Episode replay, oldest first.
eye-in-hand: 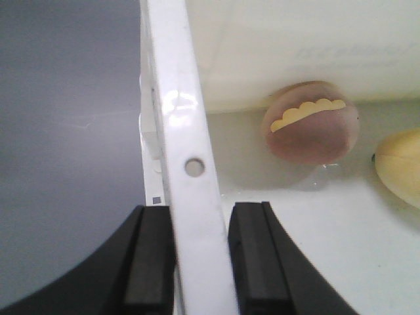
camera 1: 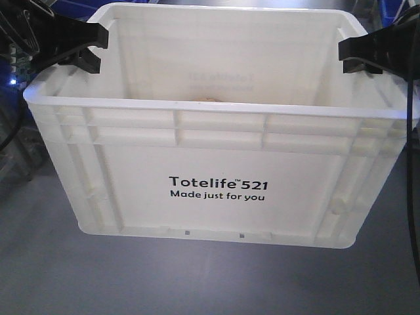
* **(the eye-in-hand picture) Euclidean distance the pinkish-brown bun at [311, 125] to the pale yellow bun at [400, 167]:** 4.0 inches
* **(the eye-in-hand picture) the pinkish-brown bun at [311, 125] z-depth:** 11.2 inches
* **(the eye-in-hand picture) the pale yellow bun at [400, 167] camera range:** 12.1 inches
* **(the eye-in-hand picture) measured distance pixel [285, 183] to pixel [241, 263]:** 10.6 inches
